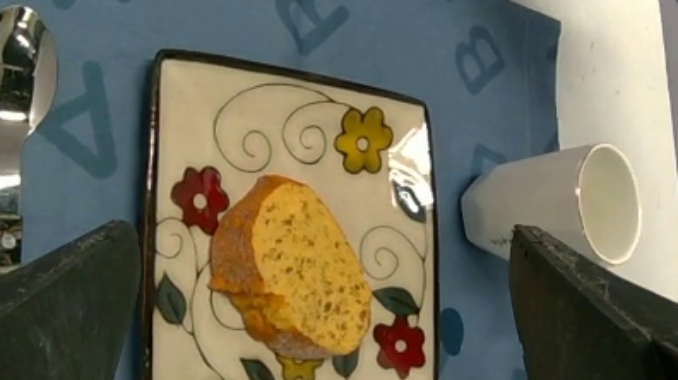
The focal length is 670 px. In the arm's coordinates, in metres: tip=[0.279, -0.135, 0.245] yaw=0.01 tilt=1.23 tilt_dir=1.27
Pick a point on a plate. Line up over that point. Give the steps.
Plate: at (392, 261)
Spot straight below the gripper: (19, 280)
Offset right in the picture ≈ 0.233 m
Offset up in the picture ≈ 0.023 m
Picture right, in the arm's axes = (cos(yaw), sin(yaw)) = (cos(0.01), sin(0.01)) = (1.000, 0.010)
Picture up, in the arm's axes = (-sin(yaw), cos(yaw)) = (-0.010, 1.000)
Move = offset right * picture right + offset up * picture up = 0.233 * (1.000, 0.010) + 0.023 * (-0.010, 1.000) = (0.233, 0.025) m
Goal = tip + move = (0.279, -0.135) + (0.233, 0.025) = (0.512, -0.110) m
Distance to move = sqrt(0.233^2 + 0.025^2) = 0.234 m
Lined up before the move (within 0.02 m)? 0.234 >= 0.02, so no
